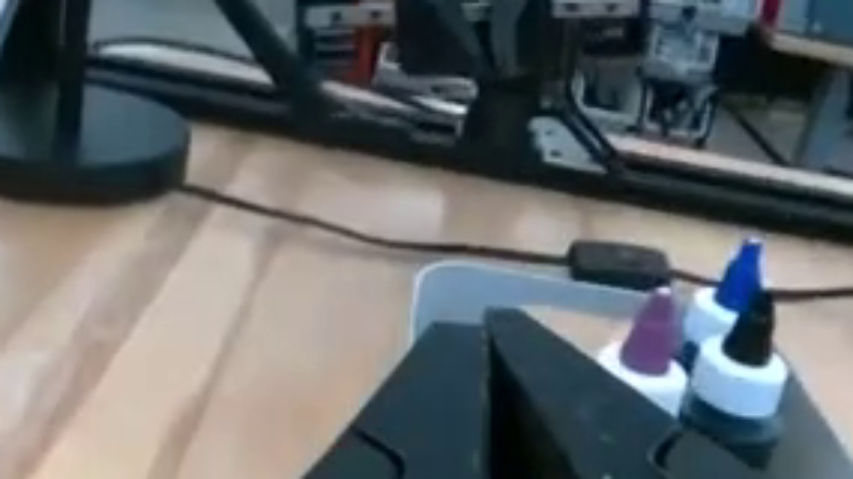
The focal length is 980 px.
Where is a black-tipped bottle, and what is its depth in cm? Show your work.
Location: (737, 378)
Endpoints: (696, 363), (786, 386)
Size in the image = √((786 − 696)² + (386 − 363)²) = 93 px
Physical size ≈ 2.8 cm
Distance = focal length × physical size / size in the image = 980 × 2.8 / 93 = 29.5 cm
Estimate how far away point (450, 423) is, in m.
0.076
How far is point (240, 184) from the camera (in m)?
0.627
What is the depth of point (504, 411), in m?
0.088
